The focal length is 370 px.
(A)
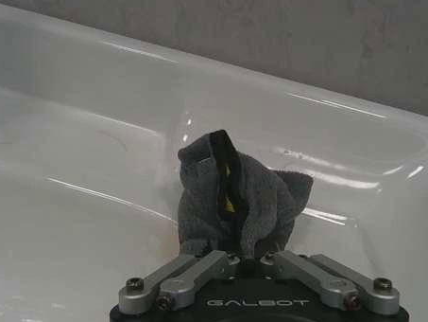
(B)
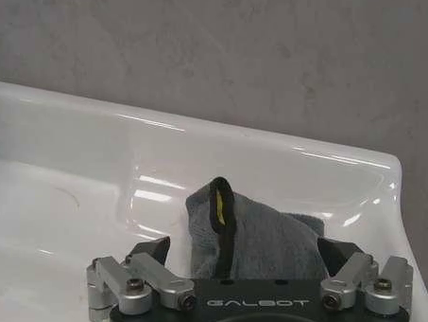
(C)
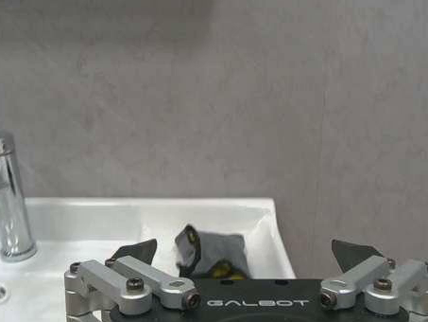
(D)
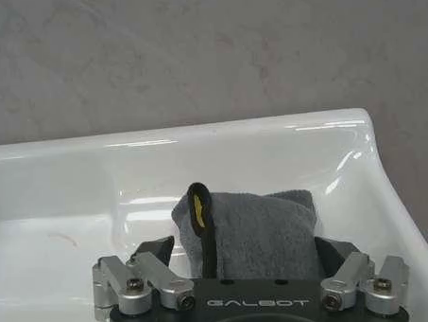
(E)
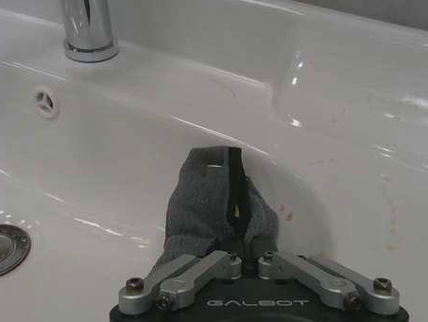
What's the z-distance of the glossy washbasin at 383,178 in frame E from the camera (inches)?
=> 9.4
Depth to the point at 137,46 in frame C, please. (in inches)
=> 22.4
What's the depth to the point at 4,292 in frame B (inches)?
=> 10.7
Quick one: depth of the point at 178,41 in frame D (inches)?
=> 11.6
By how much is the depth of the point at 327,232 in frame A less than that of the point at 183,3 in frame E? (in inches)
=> 2.6
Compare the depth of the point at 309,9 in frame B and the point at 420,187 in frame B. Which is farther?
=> point at 420,187 in frame B
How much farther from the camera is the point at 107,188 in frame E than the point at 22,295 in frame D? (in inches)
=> 2.1
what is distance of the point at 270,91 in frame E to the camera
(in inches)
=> 12.7
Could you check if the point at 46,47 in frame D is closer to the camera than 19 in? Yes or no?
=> yes
